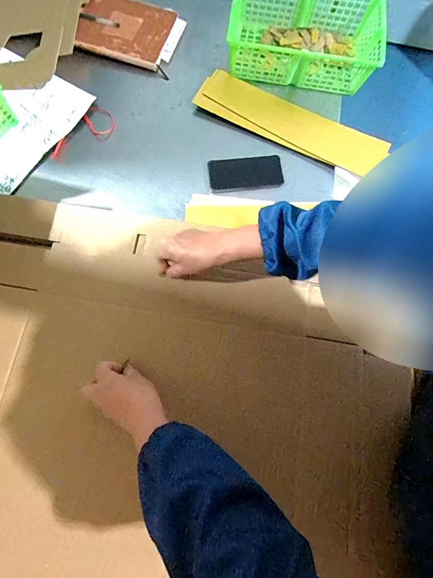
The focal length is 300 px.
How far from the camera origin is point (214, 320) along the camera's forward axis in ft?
1.669

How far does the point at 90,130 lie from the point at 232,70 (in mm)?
360

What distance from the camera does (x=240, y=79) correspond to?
0.673 metres

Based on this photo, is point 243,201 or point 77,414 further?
point 243,201

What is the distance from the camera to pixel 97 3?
661 mm

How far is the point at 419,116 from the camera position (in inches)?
55.33

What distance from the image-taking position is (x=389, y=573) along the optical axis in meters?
0.429

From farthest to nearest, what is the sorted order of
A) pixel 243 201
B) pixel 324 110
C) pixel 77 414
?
1. pixel 324 110
2. pixel 243 201
3. pixel 77 414

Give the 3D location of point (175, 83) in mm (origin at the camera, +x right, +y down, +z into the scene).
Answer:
(-101, -495, 670)

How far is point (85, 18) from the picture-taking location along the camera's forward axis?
654mm

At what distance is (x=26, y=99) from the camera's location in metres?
0.640

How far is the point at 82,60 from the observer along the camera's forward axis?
2.133 ft

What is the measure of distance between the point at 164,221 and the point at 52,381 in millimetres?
316

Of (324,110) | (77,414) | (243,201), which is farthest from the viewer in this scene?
(324,110)

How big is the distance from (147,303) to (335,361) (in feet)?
1.039

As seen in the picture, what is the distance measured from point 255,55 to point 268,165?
0.833ft

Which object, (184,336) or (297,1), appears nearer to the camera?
(184,336)

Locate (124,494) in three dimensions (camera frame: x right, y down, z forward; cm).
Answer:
(-13.7, 29.2, 45.8)

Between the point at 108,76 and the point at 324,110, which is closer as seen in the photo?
the point at 108,76

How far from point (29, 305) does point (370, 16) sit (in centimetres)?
94.0

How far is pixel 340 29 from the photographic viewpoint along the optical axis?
697 millimetres

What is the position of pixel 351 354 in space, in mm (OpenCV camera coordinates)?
(209, 99, 492)

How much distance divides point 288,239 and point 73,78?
25.78 inches
